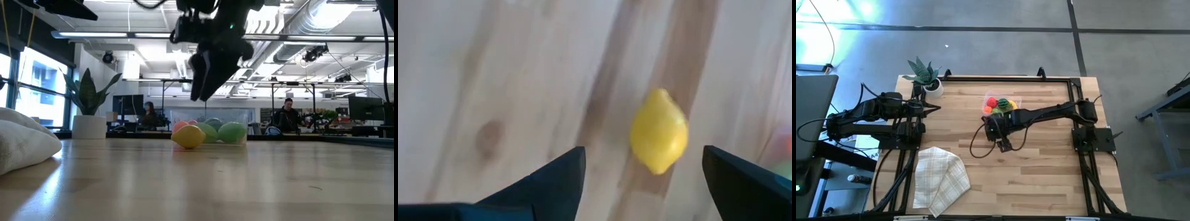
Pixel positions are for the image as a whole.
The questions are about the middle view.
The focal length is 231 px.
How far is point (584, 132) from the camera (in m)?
0.192
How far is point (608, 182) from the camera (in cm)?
19.4
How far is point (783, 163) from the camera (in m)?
0.220
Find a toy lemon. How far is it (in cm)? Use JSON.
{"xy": [658, 132], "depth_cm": 16.7}
